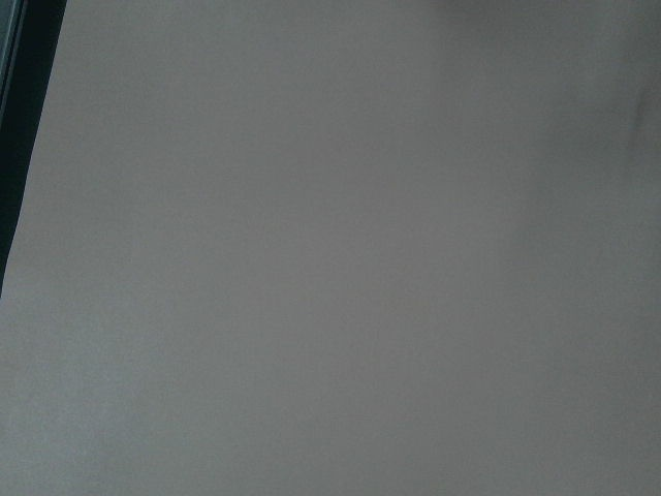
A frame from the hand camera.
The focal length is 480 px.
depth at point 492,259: 381 millimeters
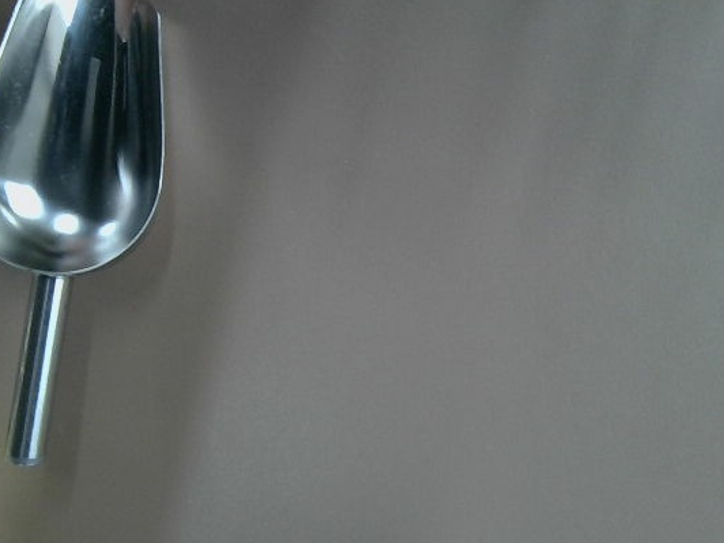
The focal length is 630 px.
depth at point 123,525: 359 millimeters
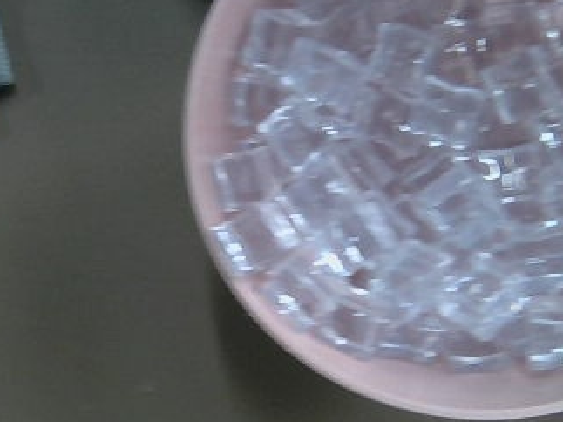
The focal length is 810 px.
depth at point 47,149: 395 millimeters
